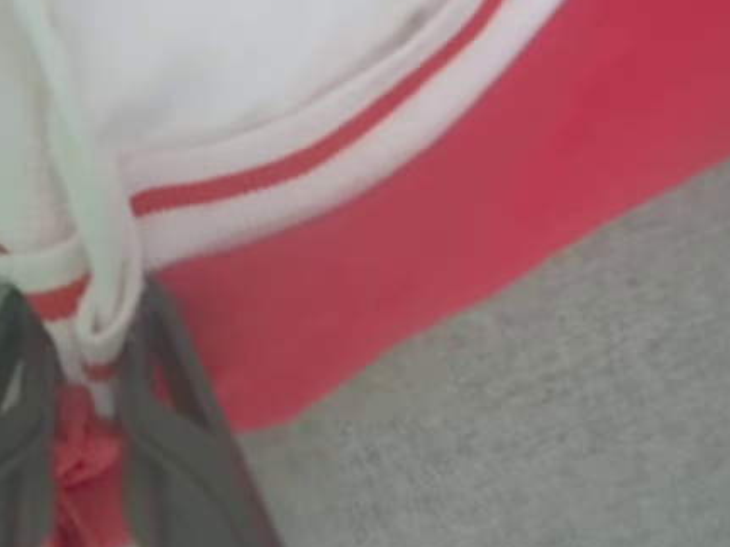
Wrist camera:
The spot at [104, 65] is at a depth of 4 in.
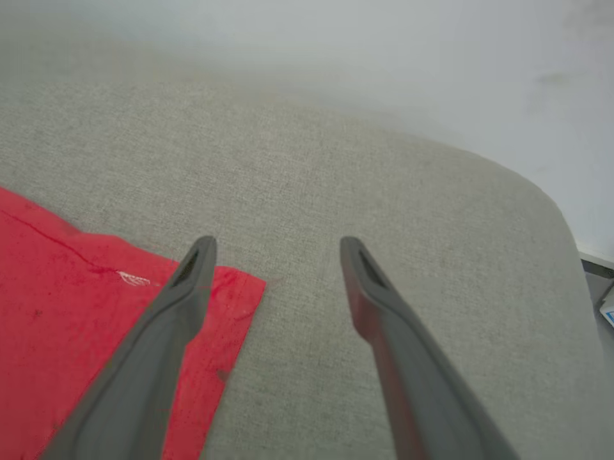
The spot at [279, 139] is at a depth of 11 in.
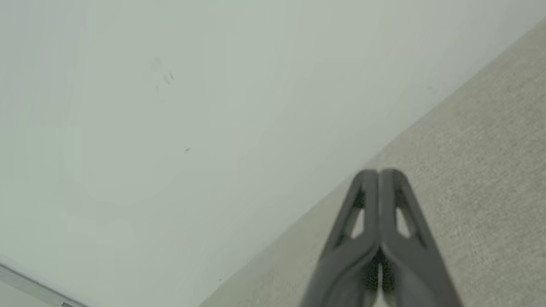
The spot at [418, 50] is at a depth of 23 in.
